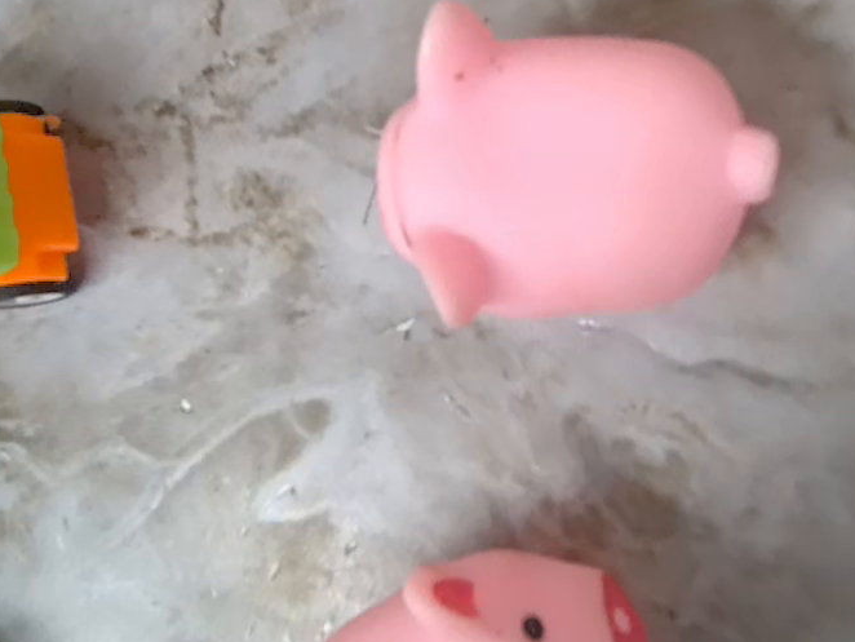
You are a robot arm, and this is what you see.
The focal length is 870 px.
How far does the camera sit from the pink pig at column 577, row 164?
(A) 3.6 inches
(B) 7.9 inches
(A)
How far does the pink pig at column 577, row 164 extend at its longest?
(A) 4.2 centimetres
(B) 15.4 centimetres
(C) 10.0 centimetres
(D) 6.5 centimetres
(A)
